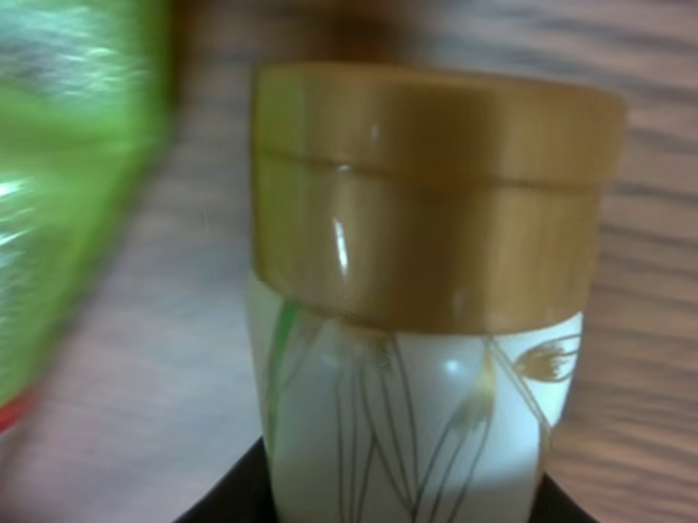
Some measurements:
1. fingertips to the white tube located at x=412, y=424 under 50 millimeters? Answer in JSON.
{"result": true}
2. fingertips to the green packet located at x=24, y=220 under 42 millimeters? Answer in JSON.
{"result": false}
